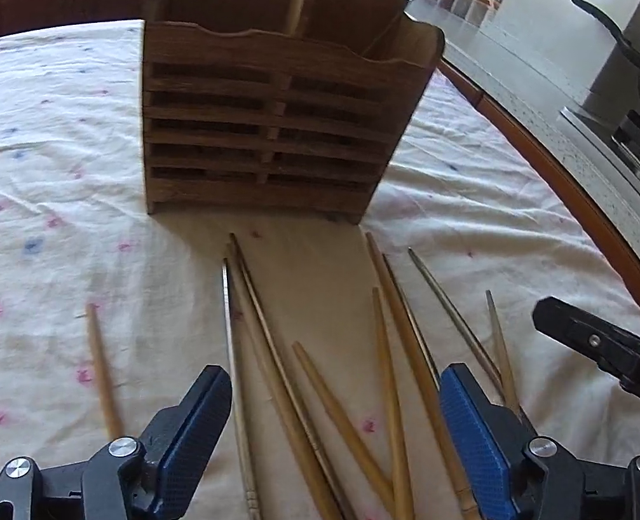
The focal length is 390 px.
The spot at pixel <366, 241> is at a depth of 26 cm.
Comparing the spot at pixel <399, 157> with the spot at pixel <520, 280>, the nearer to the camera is the spot at pixel <520, 280>.
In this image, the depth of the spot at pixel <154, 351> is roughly 17 cm.
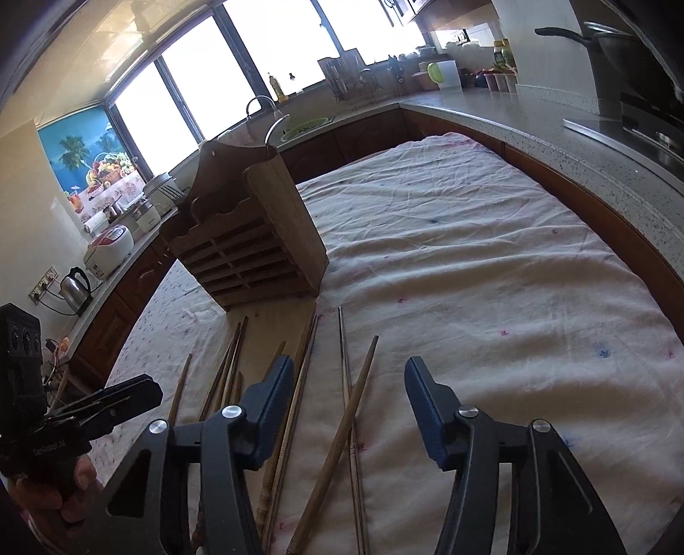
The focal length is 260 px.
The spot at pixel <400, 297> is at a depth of 22 cm.
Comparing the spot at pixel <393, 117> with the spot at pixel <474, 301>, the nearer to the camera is the spot at pixel <474, 301>.
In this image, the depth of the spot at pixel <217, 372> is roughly 23 cm.
